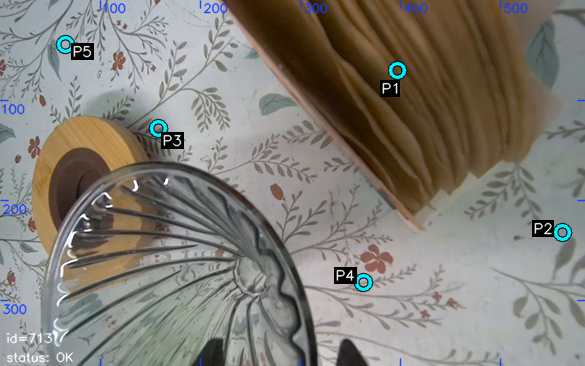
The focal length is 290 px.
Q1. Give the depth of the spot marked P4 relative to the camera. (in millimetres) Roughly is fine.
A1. 155

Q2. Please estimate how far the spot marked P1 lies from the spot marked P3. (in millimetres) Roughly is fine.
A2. 166

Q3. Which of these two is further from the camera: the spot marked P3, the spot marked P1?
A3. spot marked P3

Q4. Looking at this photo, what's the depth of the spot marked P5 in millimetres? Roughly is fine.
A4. 223

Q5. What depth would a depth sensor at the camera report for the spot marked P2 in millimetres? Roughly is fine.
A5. 130

